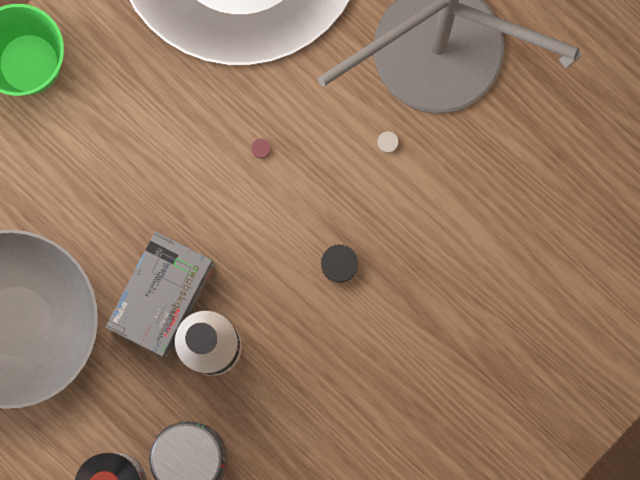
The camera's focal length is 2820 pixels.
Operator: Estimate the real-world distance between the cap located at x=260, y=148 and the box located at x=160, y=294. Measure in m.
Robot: 0.19
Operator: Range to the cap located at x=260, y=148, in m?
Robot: 2.89
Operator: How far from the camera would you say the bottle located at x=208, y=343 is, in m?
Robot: 2.66
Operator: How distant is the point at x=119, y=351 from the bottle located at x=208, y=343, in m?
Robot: 0.25
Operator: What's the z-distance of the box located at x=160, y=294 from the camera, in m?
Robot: 2.82
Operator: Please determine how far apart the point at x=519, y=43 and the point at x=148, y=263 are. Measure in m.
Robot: 0.45
